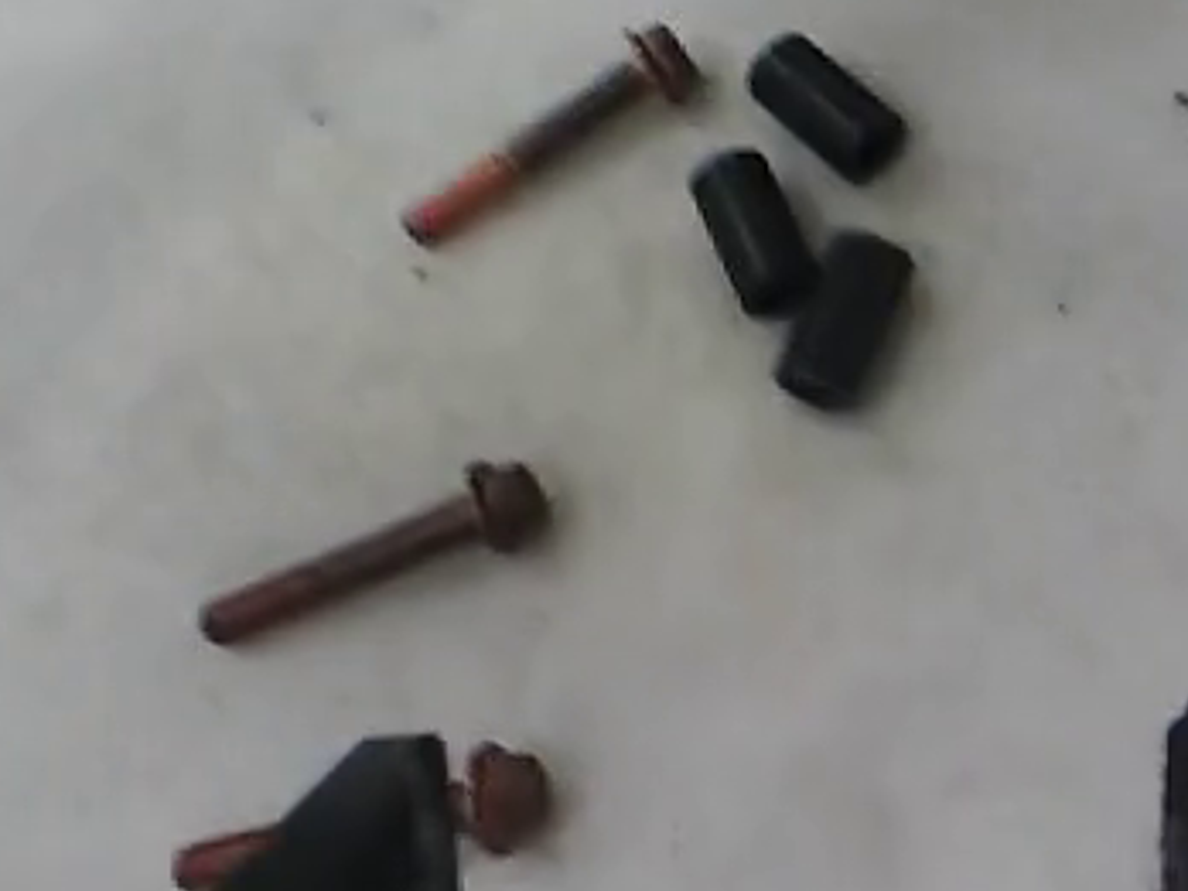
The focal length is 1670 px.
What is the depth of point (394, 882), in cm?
9.5
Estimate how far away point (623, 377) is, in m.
0.345
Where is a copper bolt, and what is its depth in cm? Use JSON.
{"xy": [660, 69], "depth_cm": 36.5}
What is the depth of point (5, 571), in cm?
36.4
